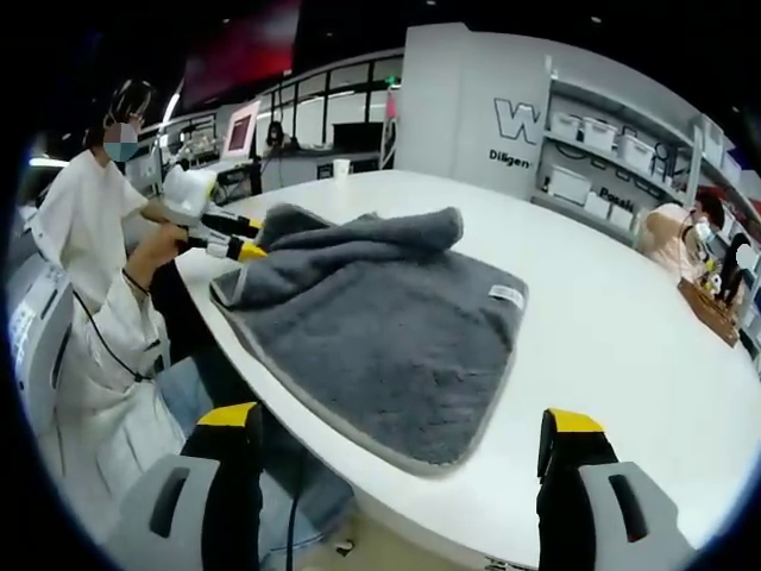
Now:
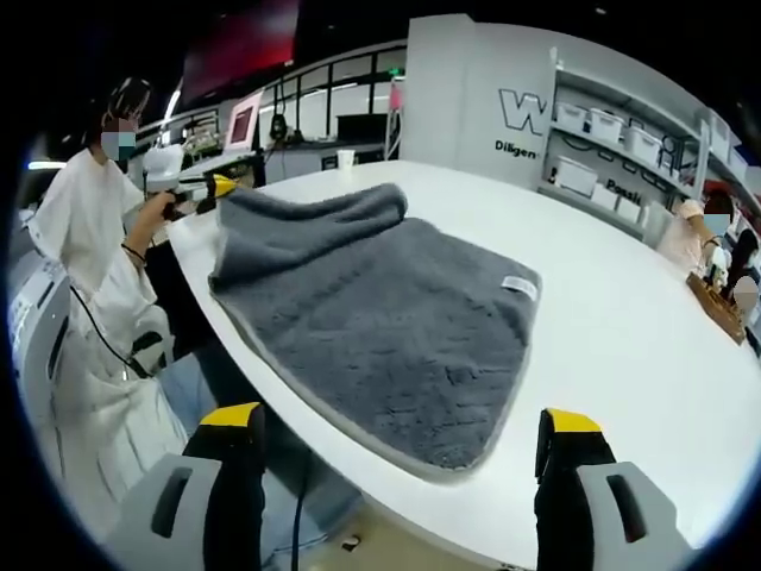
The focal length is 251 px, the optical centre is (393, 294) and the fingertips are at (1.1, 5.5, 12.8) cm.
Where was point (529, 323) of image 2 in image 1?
[514, 329]
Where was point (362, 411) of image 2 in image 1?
[354, 411]
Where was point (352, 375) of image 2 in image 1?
[346, 377]
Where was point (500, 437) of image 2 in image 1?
[484, 435]
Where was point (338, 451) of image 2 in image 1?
[332, 448]
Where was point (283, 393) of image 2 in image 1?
[281, 394]
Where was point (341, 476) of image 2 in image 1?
[335, 472]
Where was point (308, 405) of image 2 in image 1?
[304, 405]
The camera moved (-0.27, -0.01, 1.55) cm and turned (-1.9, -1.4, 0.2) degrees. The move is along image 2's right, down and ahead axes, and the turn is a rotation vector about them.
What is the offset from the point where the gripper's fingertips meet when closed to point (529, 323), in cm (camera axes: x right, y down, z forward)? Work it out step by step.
Match in image 1: (514, 329)
Lens distortion: too large to triangulate
Depth by eye ≈ 24.5 cm
Right of the camera ≈ 14.8 cm
Down from the camera ≈ 3.1 cm
From the fingertips = (right, down, depth) − fingertips = (14.8, 3.1, 24.5) − (1.1, 5.5, 12.8) = (13.7, -2.4, 11.7) cm
Between the fingers? no
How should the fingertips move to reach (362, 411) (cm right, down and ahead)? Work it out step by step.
Match in image 1: (354, 411)
Lens distortion: too large to triangulate
Depth by eye ≈ 16.5 cm
Right of the camera ≈ -2.2 cm
Down from the camera ≈ 8.3 cm
From the fingertips = (right, down, depth) − fingertips = (-2.2, 8.3, 16.5) − (1.1, 5.5, 12.8) = (-3.3, 2.8, 3.7) cm
Between the fingers? no
